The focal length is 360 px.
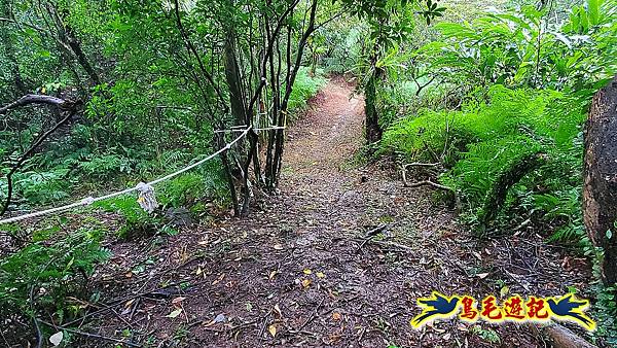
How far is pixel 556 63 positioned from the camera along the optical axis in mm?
3330

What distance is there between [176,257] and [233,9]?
6.62 feet

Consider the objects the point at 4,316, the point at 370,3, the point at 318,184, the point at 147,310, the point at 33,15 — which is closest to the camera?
the point at 4,316

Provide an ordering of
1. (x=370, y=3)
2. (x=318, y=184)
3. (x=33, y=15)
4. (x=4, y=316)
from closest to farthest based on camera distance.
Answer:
(x=4, y=316) < (x=370, y=3) < (x=318, y=184) < (x=33, y=15)

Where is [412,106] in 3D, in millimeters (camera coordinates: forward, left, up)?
(6434, -1861, 1201)

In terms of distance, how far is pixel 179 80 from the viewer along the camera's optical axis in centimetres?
336

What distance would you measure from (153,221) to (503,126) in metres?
3.26

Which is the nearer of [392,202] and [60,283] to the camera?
[60,283]

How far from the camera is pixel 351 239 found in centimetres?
300

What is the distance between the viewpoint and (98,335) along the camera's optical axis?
2.05 meters

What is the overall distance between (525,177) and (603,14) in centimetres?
166

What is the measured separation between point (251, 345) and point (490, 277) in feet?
5.06

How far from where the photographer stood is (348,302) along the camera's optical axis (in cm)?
224

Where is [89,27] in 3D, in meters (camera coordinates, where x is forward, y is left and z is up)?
(6.11, 3.70, 2.48)

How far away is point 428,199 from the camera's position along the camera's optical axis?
3.85 metres

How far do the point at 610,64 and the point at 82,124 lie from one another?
8.09 m

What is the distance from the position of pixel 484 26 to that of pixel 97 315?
13.9ft

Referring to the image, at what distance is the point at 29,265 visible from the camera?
80.1 inches

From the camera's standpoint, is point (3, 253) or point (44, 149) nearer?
point (3, 253)

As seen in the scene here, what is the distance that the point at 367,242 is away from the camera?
2.92m

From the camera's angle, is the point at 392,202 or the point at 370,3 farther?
the point at 392,202

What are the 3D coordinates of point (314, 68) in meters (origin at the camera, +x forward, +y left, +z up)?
(13.91, -0.22, 4.06)

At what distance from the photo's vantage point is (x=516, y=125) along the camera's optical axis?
9.89 ft
